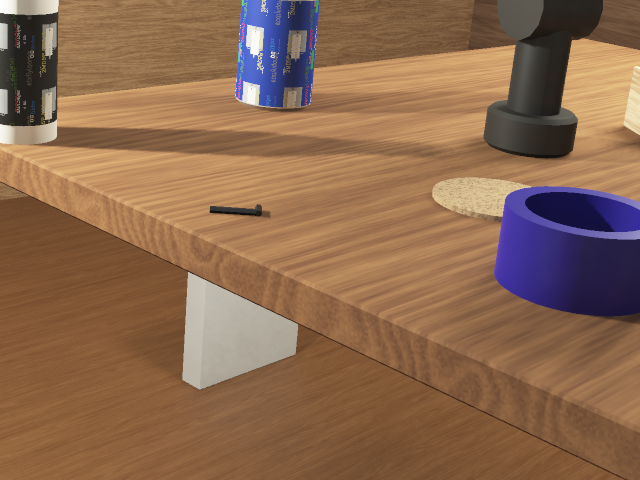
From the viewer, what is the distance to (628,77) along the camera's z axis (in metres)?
1.41

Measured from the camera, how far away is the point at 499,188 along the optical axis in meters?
0.88

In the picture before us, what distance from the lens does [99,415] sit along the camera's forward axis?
2.19 m

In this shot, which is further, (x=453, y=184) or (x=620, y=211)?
(x=453, y=184)

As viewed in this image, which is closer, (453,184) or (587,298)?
(587,298)

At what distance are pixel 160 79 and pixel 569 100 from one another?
250.5cm

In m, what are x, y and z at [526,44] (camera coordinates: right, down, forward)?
(0.180, -0.170, 0.979)

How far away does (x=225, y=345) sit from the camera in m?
2.34

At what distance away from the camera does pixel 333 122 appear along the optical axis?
1047 mm

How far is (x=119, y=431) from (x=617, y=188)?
1.43m

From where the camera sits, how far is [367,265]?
701 mm

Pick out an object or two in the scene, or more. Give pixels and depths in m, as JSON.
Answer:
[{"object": "hex key", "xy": [237, 210], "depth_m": 0.770}]

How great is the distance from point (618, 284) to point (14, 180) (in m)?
0.47

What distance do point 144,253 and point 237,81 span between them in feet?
6.57

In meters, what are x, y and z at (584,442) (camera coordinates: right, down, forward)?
(0.130, 0.100, 0.552)

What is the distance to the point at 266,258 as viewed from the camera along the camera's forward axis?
27.45 inches

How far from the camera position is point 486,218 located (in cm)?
81.0

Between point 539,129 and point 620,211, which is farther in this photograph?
point 539,129
